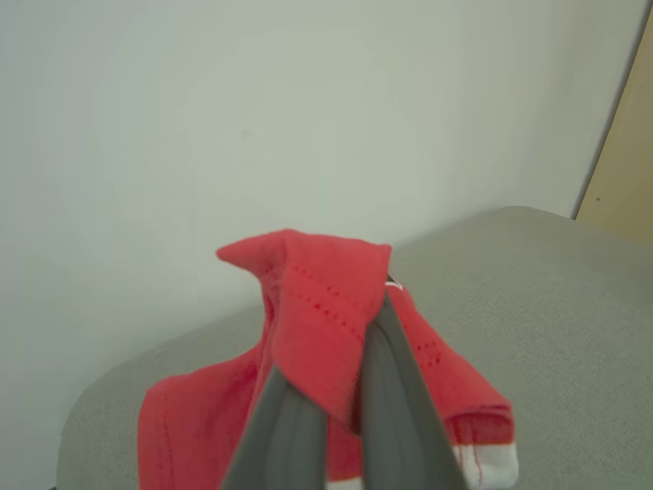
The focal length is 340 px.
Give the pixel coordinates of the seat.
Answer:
[574, 327]

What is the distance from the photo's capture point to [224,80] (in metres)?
0.407

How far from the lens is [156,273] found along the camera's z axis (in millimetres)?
461

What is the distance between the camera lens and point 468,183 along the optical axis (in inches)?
28.77

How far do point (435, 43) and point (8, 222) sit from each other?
0.632 m

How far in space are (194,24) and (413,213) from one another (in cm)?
49.0

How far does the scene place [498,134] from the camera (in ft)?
2.318

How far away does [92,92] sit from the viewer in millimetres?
349

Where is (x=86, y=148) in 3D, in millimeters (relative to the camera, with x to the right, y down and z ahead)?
(-272, -109, 373)

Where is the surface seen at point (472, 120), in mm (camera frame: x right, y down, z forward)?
(287, -244, 648)

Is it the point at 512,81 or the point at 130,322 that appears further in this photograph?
the point at 512,81

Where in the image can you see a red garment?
(314, 292)

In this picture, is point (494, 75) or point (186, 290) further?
point (494, 75)

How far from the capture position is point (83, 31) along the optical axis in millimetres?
318

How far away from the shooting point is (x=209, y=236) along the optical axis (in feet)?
1.631

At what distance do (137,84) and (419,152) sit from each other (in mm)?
463

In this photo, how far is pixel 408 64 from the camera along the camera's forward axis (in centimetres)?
52.7

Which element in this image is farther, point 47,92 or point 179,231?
point 179,231

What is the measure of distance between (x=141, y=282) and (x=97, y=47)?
0.281 m
